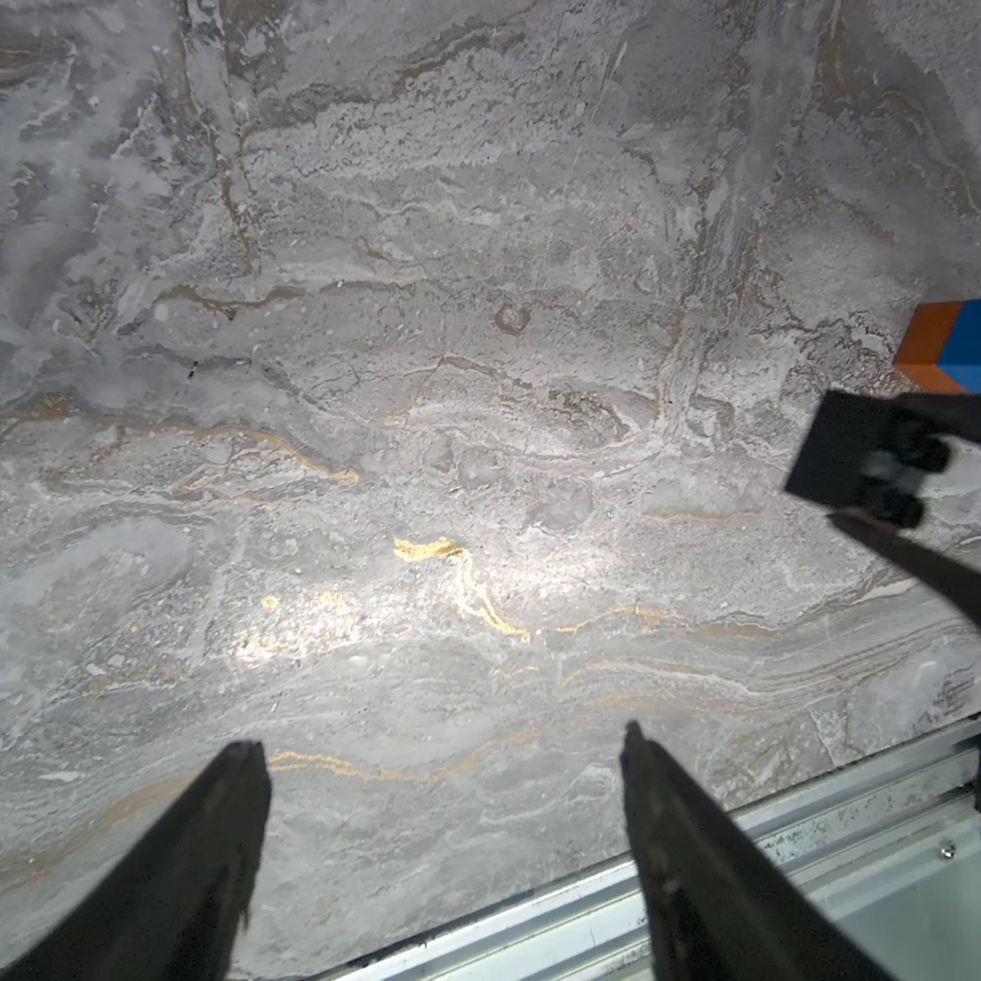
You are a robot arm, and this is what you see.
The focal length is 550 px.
**Question:** Camera distance of the orange brick, in centimetres? A rough figure will do. Use a full sentence.
**Answer:** The photo places the orange brick at a depth of 26cm.

**Question:** The orange brick, relative to the gripper: left side or right side? Use a full sentence.
**Answer:** To reach the orange brick, the hand has to go right.

**Question:** Should the arm shift up or down, in the image from its camera, to be aimed at the orange brick? Use a full sentence.
**Answer:** In my own camera frame, to point at the orange brick I have to go up.

